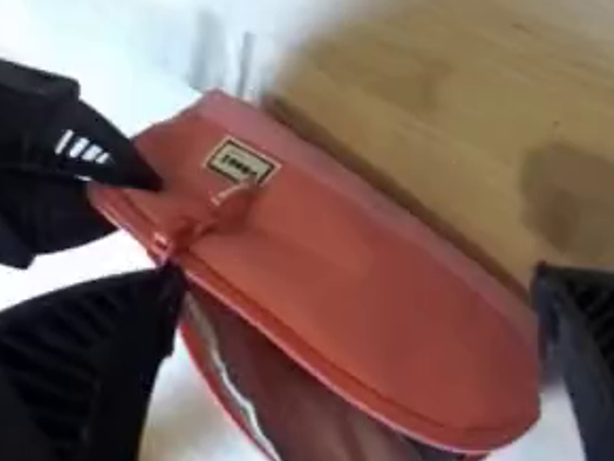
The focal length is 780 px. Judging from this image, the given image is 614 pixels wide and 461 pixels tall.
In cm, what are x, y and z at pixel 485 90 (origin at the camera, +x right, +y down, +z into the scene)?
(8.0, -6.3, 34.2)

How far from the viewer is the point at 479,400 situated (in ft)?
0.962

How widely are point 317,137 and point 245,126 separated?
0.039m

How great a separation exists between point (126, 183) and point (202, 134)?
5.0 centimetres

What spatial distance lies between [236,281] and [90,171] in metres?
0.090

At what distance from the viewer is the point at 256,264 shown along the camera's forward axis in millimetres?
334

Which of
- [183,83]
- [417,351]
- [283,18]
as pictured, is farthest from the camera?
[183,83]

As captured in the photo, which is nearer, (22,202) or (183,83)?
(22,202)

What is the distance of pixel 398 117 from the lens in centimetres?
37.3

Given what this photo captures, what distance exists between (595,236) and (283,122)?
17.7cm

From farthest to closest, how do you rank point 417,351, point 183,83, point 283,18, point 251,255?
point 183,83 > point 283,18 > point 251,255 > point 417,351

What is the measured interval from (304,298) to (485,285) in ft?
0.261

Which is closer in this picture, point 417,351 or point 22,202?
point 417,351

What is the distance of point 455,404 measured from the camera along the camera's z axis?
0.292m

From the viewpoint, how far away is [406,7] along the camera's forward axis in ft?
1.175

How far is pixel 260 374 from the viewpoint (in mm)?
338

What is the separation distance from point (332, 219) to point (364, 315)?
0.053 meters

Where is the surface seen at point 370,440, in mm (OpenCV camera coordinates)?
(27, 89, 330)

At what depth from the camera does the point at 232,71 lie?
0.436 meters

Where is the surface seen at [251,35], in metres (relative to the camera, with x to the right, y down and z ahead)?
(-0.030, -0.106, 0.421)

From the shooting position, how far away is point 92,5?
50.0 cm

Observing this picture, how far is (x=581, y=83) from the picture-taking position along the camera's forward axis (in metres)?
0.314

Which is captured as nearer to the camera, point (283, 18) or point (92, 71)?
point (283, 18)
